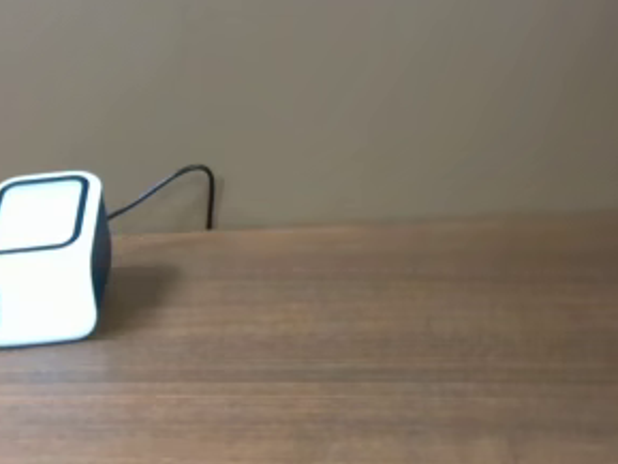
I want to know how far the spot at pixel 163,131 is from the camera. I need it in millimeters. 605 mm
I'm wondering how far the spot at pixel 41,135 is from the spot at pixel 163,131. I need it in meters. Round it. 0.11 m
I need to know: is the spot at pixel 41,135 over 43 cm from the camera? Yes
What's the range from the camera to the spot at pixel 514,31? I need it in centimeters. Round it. 55 cm
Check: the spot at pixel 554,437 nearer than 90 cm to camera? Yes
